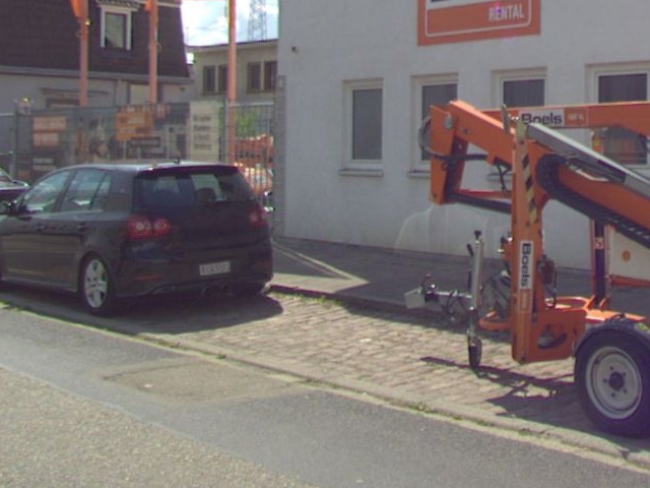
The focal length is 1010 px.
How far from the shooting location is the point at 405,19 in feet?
39.4

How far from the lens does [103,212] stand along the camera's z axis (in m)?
9.90

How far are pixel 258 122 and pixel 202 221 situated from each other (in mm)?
5069

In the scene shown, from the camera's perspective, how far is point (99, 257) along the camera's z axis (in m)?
10.1

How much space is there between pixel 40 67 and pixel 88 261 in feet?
94.9

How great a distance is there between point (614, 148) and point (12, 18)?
3400cm

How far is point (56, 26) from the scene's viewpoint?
37.9m

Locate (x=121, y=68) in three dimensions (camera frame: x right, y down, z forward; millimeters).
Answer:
(-7286, -6314, 38939)

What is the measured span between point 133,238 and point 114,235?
164mm

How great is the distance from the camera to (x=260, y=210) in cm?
1047

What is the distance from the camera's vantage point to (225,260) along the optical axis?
33.2 feet

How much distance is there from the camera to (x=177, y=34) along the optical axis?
134 ft

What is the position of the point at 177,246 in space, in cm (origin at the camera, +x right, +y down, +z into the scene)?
(-132, 0, 1002)

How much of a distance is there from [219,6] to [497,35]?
699 cm

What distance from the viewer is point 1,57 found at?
119ft

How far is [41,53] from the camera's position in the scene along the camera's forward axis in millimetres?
37336

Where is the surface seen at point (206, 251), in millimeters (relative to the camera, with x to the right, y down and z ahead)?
(-1061, 48, 10020)
